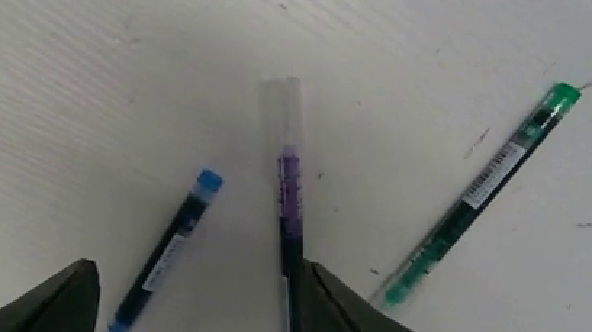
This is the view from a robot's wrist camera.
Discarding the one that sits higher in the picture, which of the green pen located at (x=562, y=97) or the blue pen located at (x=208, y=184) is kept?
A: the green pen
B: the blue pen
Answer:
B: the blue pen
To pan the camera from the blue pen located at (x=208, y=184) toward the green pen located at (x=562, y=97), which way should it not turn, left or right?
A: right
B: left
Answer:
B: left
Making a two-panel strip of the green pen located at (x=562, y=97) and the blue pen located at (x=208, y=184) arranged as they are in the photo, which panel goes on the left, the green pen located at (x=562, y=97) or the blue pen located at (x=208, y=184)?
A: the green pen
B: the blue pen
Answer:
B: the blue pen
